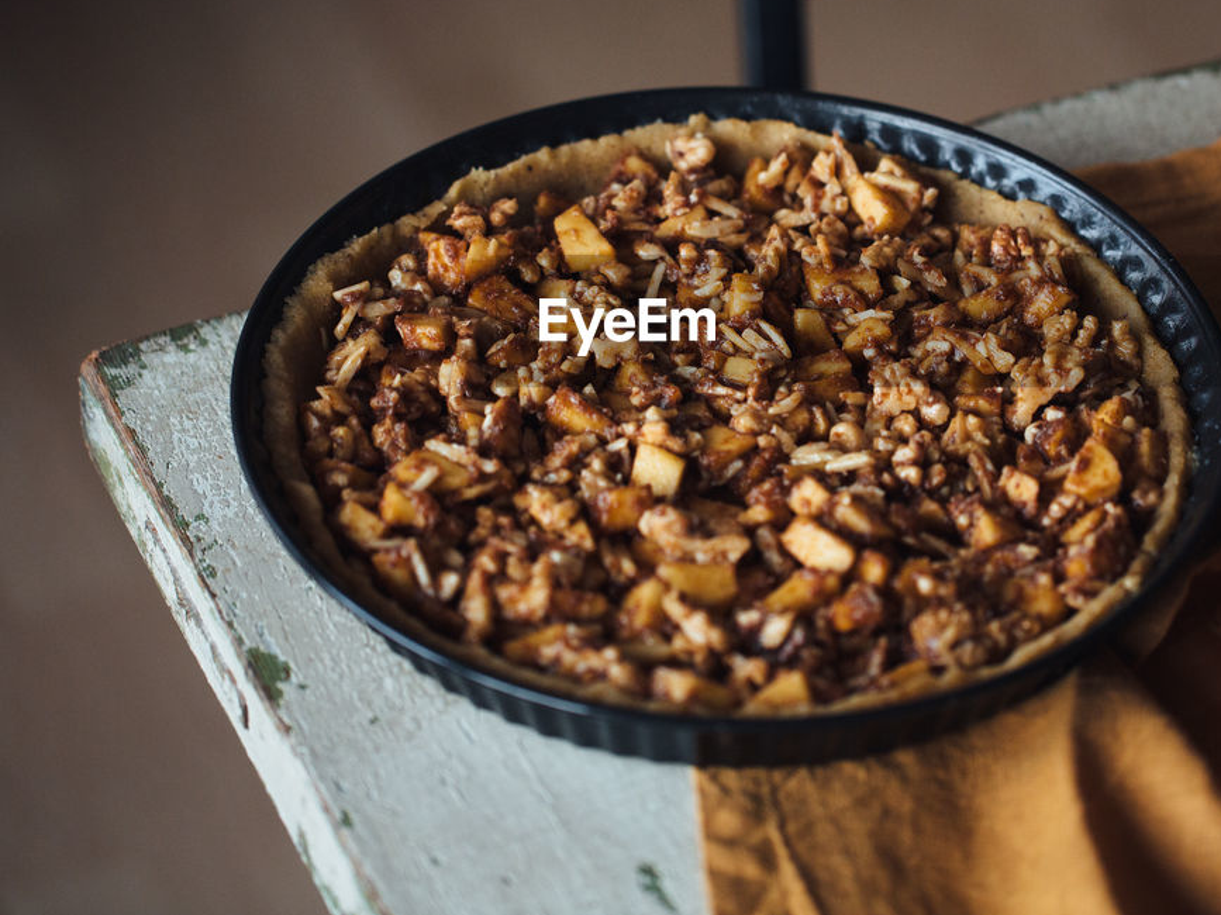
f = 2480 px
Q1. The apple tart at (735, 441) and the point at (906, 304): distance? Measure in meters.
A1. 0.078 m

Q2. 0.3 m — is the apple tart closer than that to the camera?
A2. No

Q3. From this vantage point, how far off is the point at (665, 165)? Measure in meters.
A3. 0.762 m

